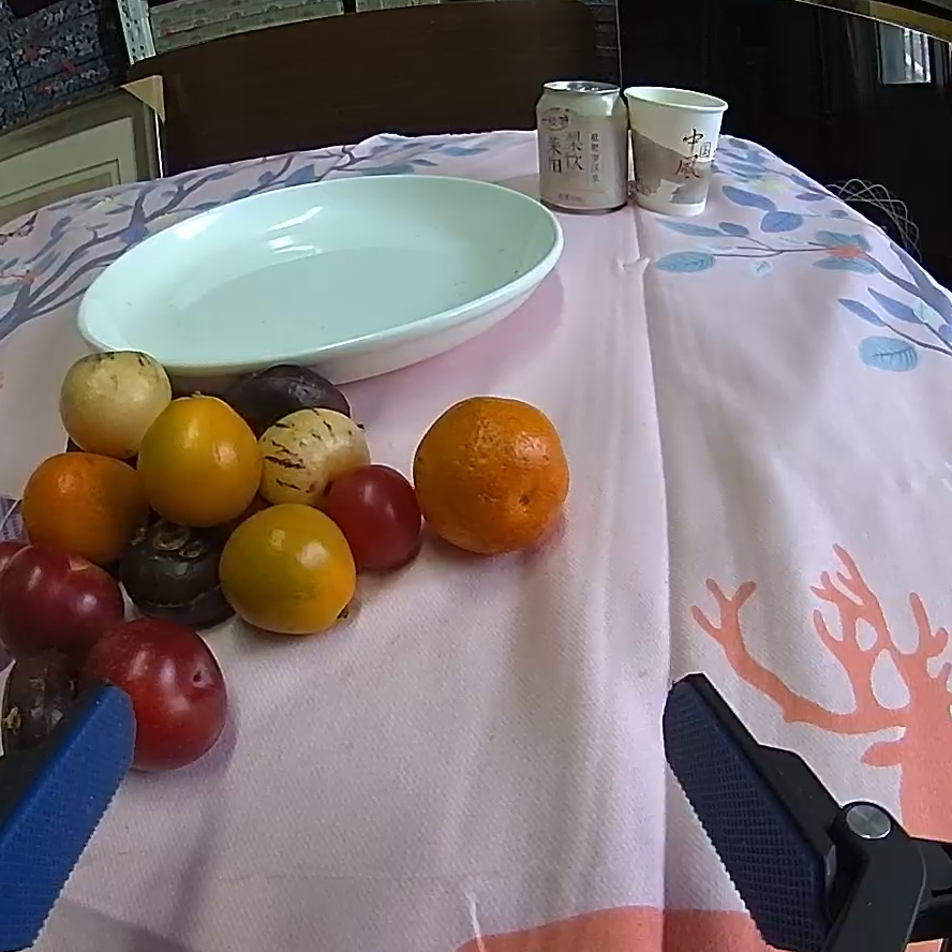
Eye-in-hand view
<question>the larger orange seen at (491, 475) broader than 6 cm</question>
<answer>no</answer>
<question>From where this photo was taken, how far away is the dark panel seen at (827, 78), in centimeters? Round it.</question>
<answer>roughly 79 cm</answer>
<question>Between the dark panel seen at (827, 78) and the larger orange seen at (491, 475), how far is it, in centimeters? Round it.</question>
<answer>roughly 119 cm</answer>
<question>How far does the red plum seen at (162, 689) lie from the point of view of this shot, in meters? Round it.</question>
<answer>roughly 0.14 m</answer>
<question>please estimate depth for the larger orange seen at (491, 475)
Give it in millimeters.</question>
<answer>roughly 181 mm</answer>
